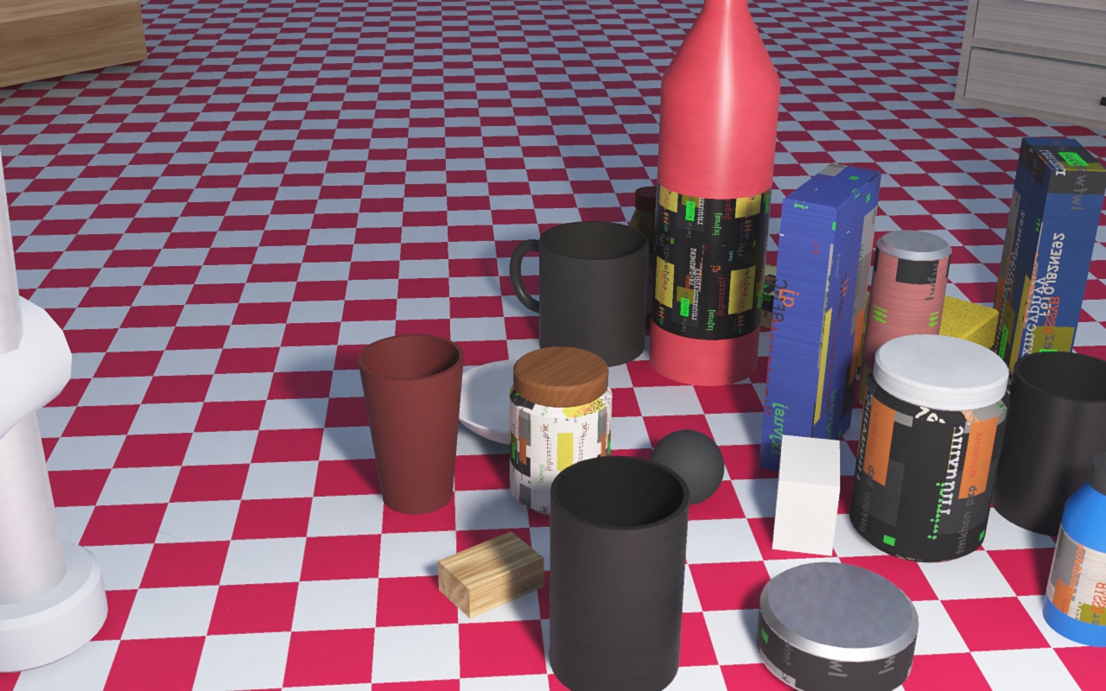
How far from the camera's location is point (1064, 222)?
937 mm

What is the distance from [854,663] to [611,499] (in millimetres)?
153

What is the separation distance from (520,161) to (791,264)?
2.497ft

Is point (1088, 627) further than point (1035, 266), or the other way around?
point (1035, 266)

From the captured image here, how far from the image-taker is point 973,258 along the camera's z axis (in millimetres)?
1242

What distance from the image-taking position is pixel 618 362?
1.022m

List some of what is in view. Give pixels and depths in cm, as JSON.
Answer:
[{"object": "ball", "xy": [692, 461], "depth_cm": 80.7}, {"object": "box", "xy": [1047, 247], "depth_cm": 94.6}]

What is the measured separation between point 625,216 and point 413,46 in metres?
0.893

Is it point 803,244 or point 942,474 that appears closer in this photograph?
point 942,474

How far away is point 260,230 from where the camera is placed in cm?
130.3

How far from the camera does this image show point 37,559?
2.219ft

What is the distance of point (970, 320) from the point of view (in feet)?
3.324

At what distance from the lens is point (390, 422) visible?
78.8 centimetres

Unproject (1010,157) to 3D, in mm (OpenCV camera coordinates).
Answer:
(565, -232, 1550)

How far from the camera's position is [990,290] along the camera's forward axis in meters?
1.169

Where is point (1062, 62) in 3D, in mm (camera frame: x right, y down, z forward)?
(673, -374, 1660)

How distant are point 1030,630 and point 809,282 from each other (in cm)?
24.7

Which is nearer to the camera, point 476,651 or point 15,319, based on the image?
point 15,319
